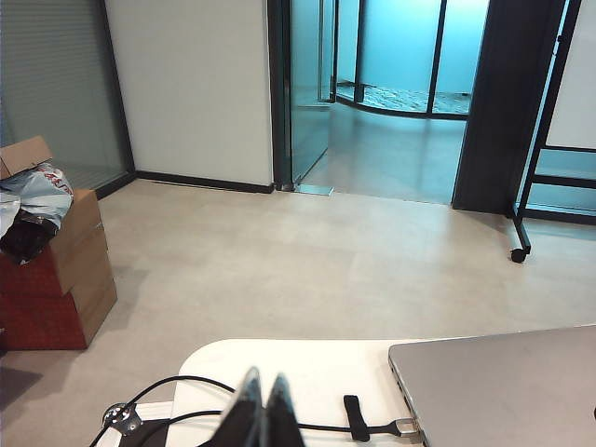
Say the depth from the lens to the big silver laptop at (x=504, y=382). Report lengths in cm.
about 37.9 centimetres
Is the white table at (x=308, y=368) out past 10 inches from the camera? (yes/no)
yes
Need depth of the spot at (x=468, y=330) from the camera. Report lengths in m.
about 1.470 metres
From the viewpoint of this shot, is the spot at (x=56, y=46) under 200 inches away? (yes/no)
yes
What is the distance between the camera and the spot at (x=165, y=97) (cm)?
about 247.5 centimetres
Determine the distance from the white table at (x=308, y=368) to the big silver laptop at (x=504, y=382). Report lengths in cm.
about 17.9 centimetres
